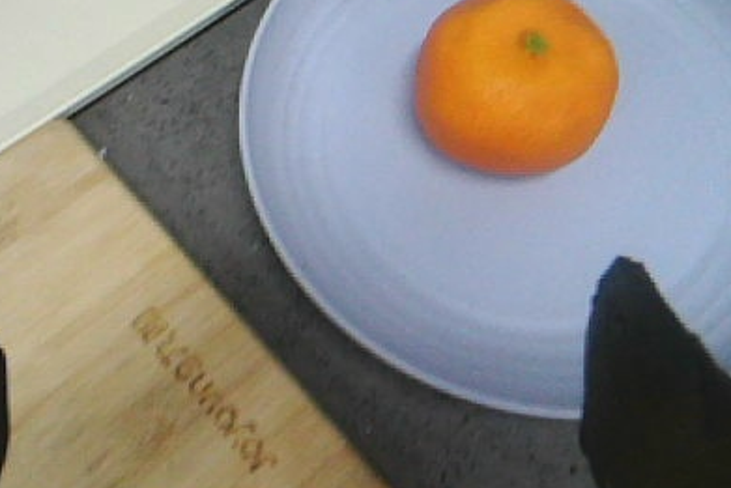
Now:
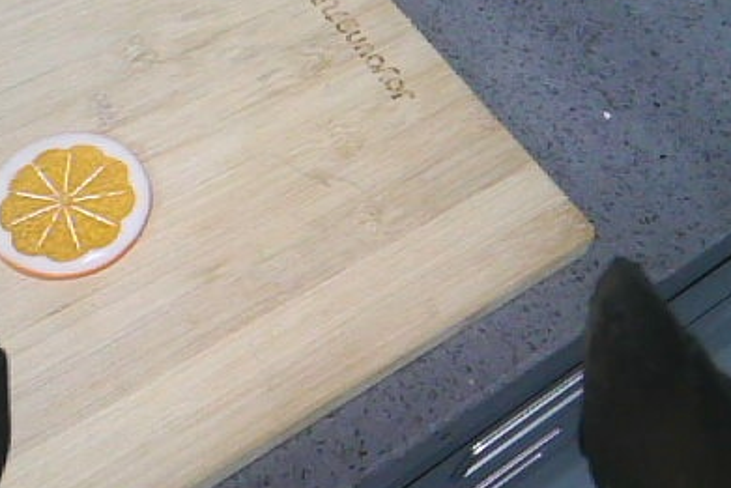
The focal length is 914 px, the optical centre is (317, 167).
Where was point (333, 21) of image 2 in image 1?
[171, 364]
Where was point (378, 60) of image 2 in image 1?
[229, 416]
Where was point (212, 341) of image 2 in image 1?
out of view
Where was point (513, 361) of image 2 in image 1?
out of view
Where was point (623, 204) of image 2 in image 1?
out of view
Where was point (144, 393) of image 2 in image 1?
out of view
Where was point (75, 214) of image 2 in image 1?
out of view
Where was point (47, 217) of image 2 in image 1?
out of view
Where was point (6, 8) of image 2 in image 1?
out of view
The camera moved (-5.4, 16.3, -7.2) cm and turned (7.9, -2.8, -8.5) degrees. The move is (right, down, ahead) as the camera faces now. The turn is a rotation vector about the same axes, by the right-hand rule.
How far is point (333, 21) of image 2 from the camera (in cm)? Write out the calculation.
In image 1: (171, 364)
Lens distortion: small
With the camera's turn undone = (171, 364) rotated by (-7.9, 2.8, 8.5) degrees = (174, 477)
Shift in y = 477 - 21 = 456 px
Pixels from centre = 477 - 167 = 310 px
Depth = (focal length * move down - pixels from centre * move ahead) / shift = (914 * 16.3 - 310 * (-7.2)) / 456 = (14898.2 - (-2232)) / 456 = 17130.2 / 456 = 37.6 cm
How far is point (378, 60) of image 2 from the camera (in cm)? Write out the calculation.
In image 1: (229, 416)
Lens distortion: small
With the camera's turn undone = (229, 416) rotated by (-7.9, 2.8, 8.5) degrees = (224, 542)
Shift in y = 542 - 60 = 482 px
Pixels from centre = 542 - 167 = 375 px
Depth = (focal length * move down - pixels from centre * move ahead) / shift = (914 * 16.3 - 375 * (-7.2)) / 482 = (14898.2 - (-2700)) / 482 = 17598.2 / 482 = 36.5 cm
